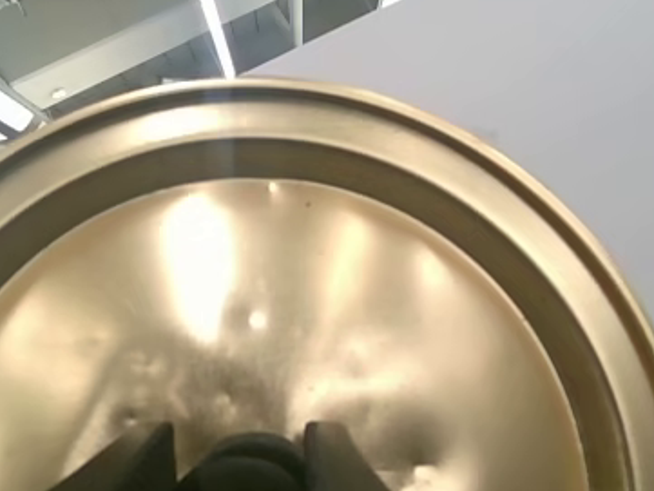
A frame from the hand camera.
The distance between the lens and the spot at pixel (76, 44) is 253.9 cm.
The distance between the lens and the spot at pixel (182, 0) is 254.8 cm.
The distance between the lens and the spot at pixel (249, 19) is 288.2 cm.
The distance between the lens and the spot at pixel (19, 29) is 234.0 cm.
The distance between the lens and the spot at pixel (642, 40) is 38.3 cm.
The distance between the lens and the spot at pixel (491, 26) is 39.1 cm.
